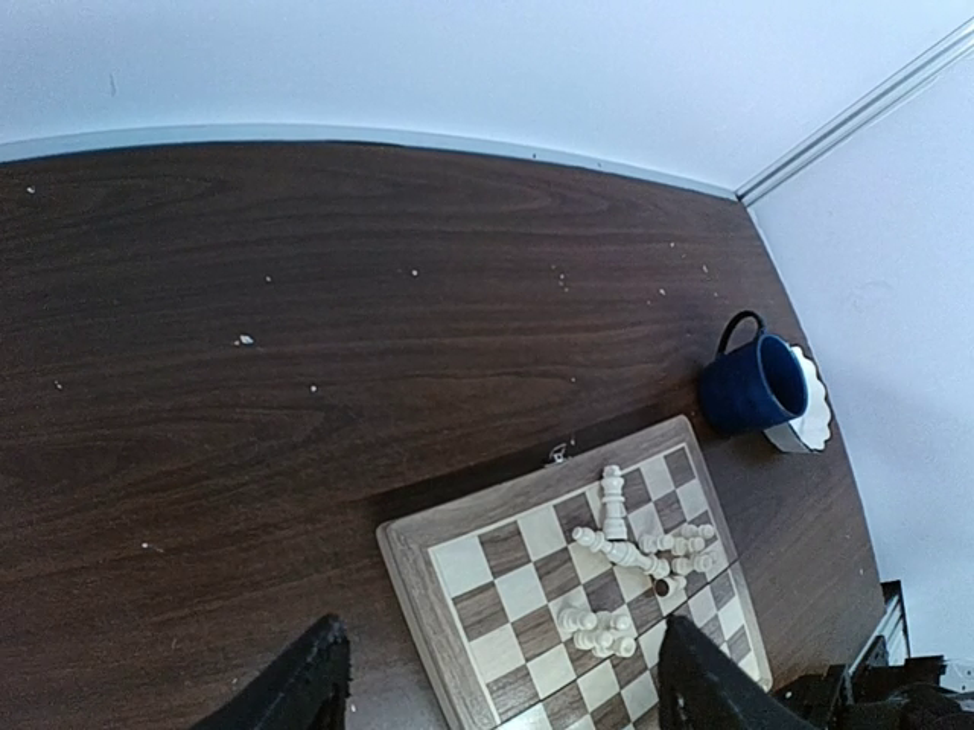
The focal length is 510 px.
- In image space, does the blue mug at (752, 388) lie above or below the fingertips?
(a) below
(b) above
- (b)
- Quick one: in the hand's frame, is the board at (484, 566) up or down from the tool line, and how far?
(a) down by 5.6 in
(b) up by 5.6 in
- (a)
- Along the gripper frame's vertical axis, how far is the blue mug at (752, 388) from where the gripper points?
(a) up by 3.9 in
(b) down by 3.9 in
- (b)
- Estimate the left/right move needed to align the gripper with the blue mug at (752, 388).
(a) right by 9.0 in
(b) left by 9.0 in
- (a)
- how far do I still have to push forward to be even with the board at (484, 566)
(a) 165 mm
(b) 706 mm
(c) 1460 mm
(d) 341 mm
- (a)
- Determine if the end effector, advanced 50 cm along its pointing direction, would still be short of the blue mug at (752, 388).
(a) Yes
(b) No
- (b)
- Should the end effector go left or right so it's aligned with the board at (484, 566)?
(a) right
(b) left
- (b)
